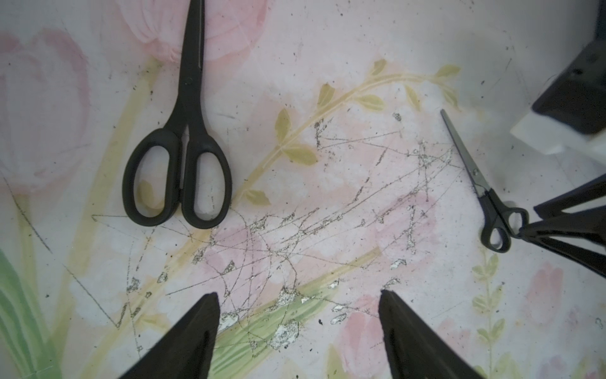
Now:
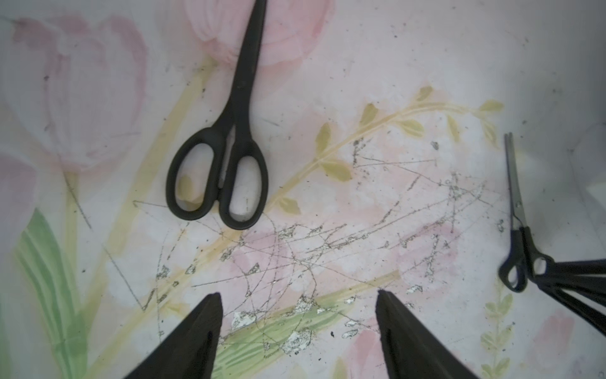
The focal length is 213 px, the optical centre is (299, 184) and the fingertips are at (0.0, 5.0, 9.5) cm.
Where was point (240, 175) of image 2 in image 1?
[201, 173]
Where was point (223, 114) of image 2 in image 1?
[174, 114]
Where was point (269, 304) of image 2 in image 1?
[250, 301]
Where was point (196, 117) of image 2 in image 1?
[147, 121]
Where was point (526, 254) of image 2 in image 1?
[499, 215]
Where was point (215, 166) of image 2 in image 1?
[172, 167]
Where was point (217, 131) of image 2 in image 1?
[169, 132]
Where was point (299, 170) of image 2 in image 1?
[262, 160]
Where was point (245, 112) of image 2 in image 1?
[197, 108]
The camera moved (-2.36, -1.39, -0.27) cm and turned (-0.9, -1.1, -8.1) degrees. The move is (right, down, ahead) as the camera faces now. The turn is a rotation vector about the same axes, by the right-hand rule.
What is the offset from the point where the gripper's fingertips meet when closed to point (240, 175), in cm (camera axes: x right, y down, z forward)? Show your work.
Same point in image 1: (201, 173)
Lens distortion: small
Without the rotation = (201, 173) rotated by (0.9, 1.1, 8.1) degrees = (208, 156)
Shift in x = 208 − 240 = -32 px
Pixels from centre = 208 − 299 = -91 px
Depth = (focal length × move right − pixels from centre × move ahead) / shift = (213 × (-2.36) − (-91) × (-0.27)) / (-32) = (-502.68 − 24.57) / (-32) = -527.25 / (-32) = 16.5 cm
Right of the camera = (x − centre x) × depth / focal length = (240 − 299) × 16.5 / 213 = -4.6 cm
Down from the camera = (y − centre y) × depth / focal length = (175 − 184) × 16.5 / 213 = -0.7 cm
Offset = (right, down, depth) − fingertips = (-4.6, -0.7, 16.5) − (0.0, 5.0, 9.5) = (-4.6, -5.7, 7.0) cm
Between the fingers? no
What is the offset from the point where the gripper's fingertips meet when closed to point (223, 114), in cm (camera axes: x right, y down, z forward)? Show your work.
Same point in image 1: (174, 114)
Lens distortion: small
Without the rotation = (174, 114) rotated by (0.9, 1.1, 8.1) degrees = (190, 94)
Shift in x = 190 − 223 = -33 px
Pixels from centre = 190 − 299 = -109 px
Depth = (focal length × move right − pixels from centre × move ahead) / shift = (213 × (-2.36) − (-109) × (-0.27)) / (-33) = (-502.68 − 29.43) / (-33) = -532.11 / (-33) = 16.1 cm
Right of the camera ≈ -5.7 cm
Down from the camera ≈ -4.9 cm
Offset = (right, down, depth) − fingertips = (-5.7, -4.9, 16.1) − (0.0, 5.0, 9.5) = (-5.7, -9.9, 6.6) cm
Between the fingers? no
